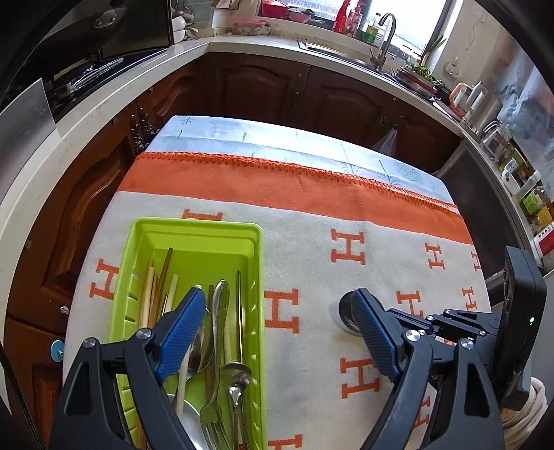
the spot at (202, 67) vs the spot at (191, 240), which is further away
The spot at (202, 67)
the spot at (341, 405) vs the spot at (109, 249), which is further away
The spot at (109, 249)
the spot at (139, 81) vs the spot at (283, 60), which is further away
The spot at (283, 60)
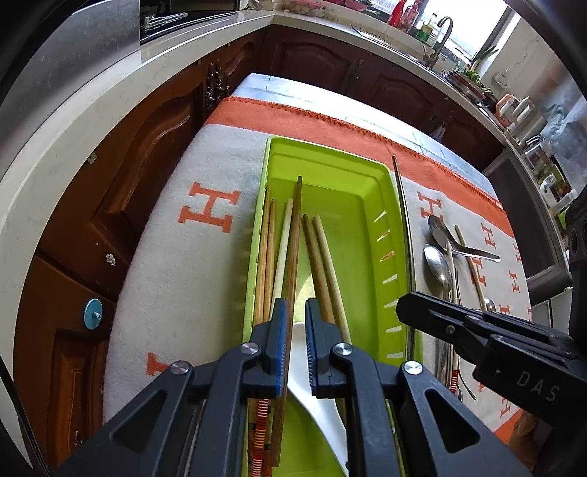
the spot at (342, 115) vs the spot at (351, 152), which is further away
The spot at (342, 115)
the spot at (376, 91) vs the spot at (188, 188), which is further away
The spot at (376, 91)
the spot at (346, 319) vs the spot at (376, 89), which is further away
The spot at (376, 89)
